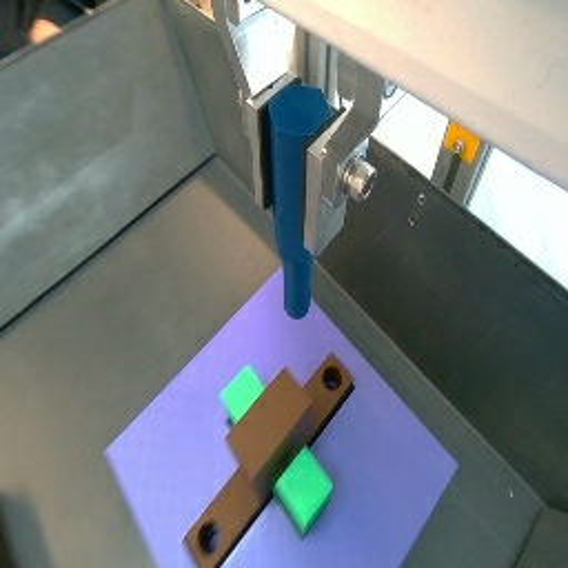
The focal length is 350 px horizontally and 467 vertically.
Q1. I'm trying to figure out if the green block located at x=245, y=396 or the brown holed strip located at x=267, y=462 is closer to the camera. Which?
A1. It's the brown holed strip.

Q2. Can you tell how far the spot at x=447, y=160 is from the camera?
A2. That's 355 mm.

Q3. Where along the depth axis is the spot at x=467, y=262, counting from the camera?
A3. 314 mm.

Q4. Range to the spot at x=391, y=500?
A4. 292 mm.

